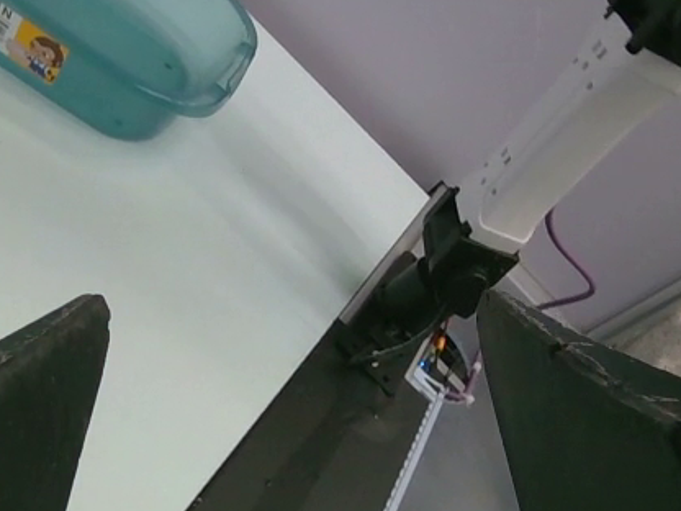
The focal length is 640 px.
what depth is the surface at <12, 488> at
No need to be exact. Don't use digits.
ninety-eight millimetres
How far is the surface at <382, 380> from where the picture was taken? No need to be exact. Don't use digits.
five hundred eighty-three millimetres
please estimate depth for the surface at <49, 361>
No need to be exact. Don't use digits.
one hundred thirteen millimetres
